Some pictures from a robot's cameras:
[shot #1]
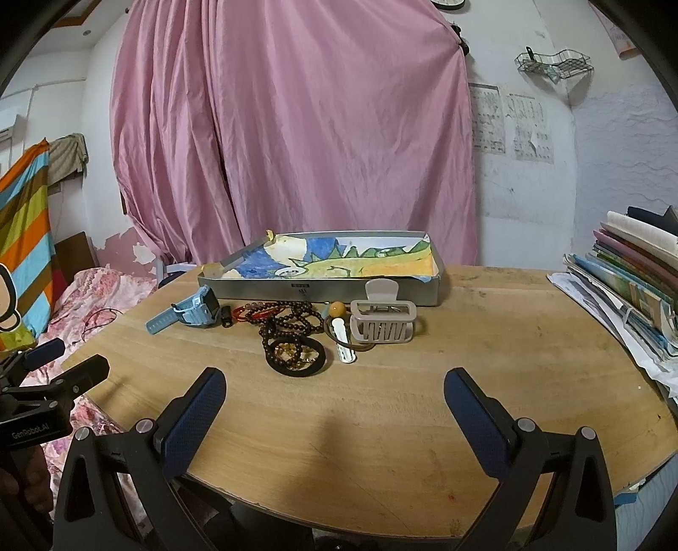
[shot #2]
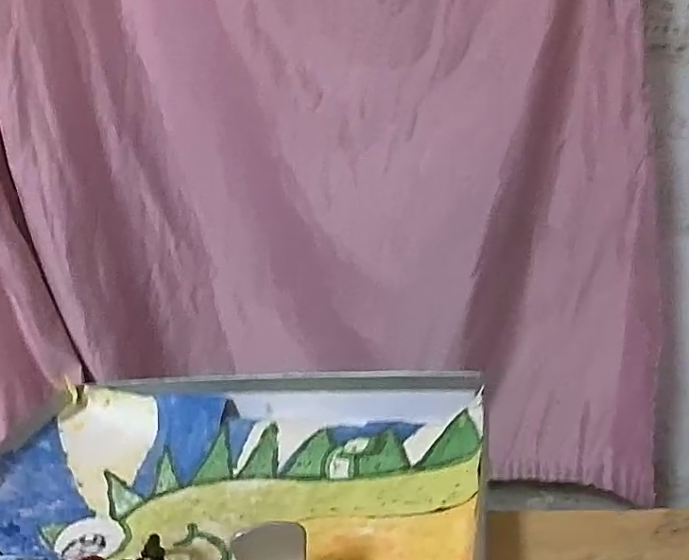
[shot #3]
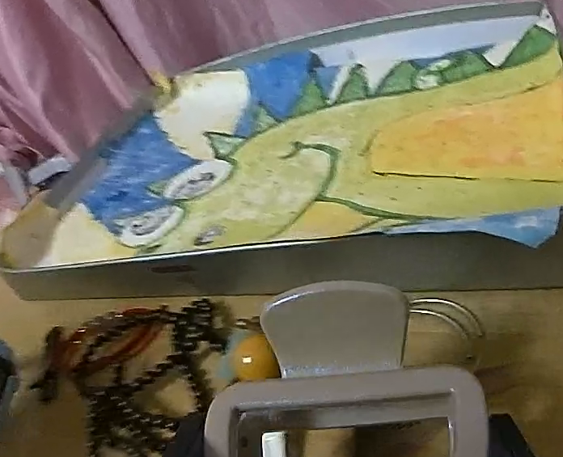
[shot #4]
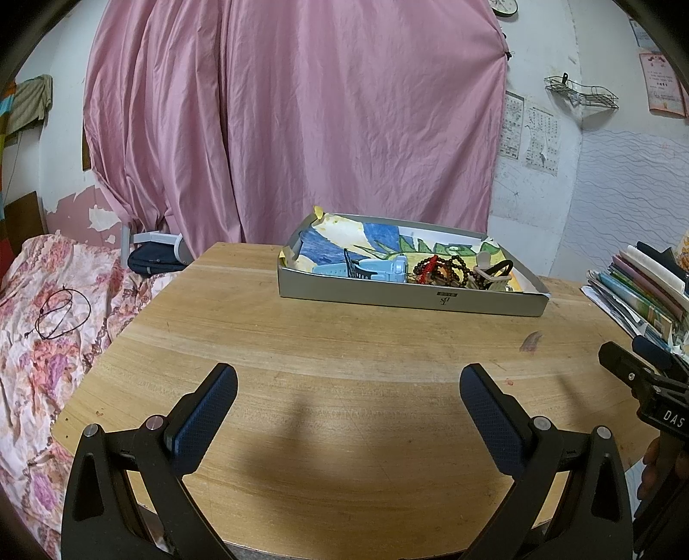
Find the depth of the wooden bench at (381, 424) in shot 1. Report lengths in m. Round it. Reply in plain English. The wooden bench at (381, 424) in shot 1 lies at roughly 0.16 m from the camera.
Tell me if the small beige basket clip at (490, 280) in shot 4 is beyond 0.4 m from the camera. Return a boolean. false
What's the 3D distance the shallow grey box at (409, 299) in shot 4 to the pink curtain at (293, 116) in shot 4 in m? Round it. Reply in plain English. The shallow grey box at (409, 299) in shot 4 and the pink curtain at (293, 116) in shot 4 sit about 0.81 m from each other.
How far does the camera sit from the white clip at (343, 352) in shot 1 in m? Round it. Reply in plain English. In camera coordinates, the white clip at (343, 352) in shot 1 has a depth of 0.23 m.
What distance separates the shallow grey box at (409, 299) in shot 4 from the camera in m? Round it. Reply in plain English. The z-distance from the camera to the shallow grey box at (409, 299) in shot 4 is 0.28 m.
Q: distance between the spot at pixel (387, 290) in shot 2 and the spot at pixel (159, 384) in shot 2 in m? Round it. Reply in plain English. The straight-line distance between the spot at pixel (387, 290) in shot 2 and the spot at pixel (159, 384) in shot 2 is 0.44 m.
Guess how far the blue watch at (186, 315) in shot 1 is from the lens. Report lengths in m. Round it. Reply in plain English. Looking through the camera, the blue watch at (186, 315) in shot 1 is about 0.28 m away.
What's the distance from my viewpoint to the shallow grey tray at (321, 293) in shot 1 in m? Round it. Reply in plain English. Looking through the camera, the shallow grey tray at (321, 293) in shot 1 is about 0.31 m away.
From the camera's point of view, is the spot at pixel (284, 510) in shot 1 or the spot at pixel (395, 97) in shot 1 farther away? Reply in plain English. Of the spot at pixel (395, 97) in shot 1 and the spot at pixel (284, 510) in shot 1, the more distant from the viewpoint is the spot at pixel (395, 97) in shot 1.
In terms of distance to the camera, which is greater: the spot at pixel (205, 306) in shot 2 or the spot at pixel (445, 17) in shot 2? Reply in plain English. Of the spot at pixel (205, 306) in shot 2 and the spot at pixel (445, 17) in shot 2, the one with the larger depth is the spot at pixel (205, 306) in shot 2.
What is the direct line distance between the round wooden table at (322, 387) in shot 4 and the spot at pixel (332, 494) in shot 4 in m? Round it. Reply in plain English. The round wooden table at (322, 387) in shot 4 and the spot at pixel (332, 494) in shot 4 are 0.08 m apart.
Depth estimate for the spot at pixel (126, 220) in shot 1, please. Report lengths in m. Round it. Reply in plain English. The depth at the spot at pixel (126, 220) in shot 1 is 1.40 m.
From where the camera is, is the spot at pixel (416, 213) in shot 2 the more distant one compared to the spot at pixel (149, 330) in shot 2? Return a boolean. false
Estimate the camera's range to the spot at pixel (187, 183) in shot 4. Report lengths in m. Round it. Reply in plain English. The distance from the camera to the spot at pixel (187, 183) in shot 4 comes out to 0.65 m.
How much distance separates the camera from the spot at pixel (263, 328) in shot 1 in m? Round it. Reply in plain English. The spot at pixel (263, 328) in shot 1 is at a depth of 0.27 m.
